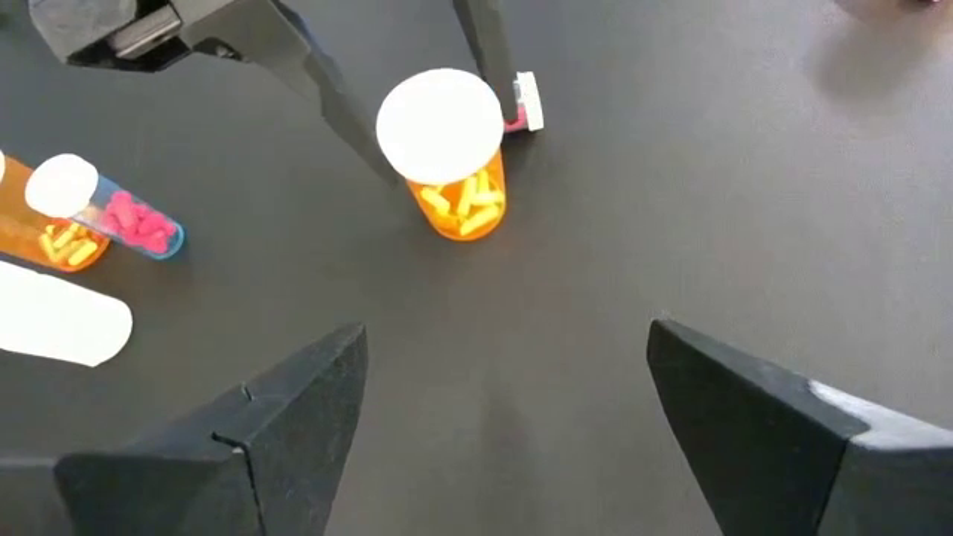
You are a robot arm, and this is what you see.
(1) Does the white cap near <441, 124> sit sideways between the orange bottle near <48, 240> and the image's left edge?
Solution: no
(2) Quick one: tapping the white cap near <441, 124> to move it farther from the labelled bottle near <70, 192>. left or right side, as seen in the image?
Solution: left
